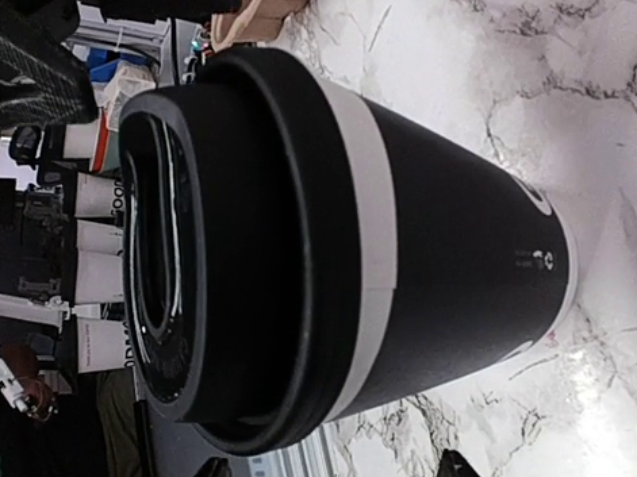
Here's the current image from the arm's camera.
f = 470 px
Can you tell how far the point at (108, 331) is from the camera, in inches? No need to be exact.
24 inches.

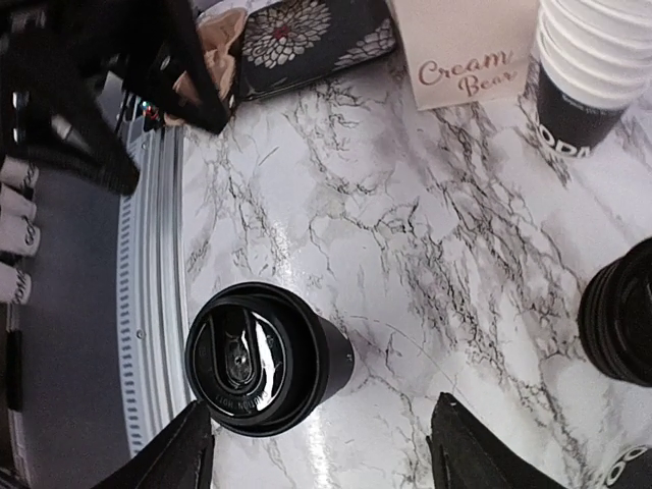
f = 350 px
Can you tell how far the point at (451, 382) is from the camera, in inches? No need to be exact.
9 inches.

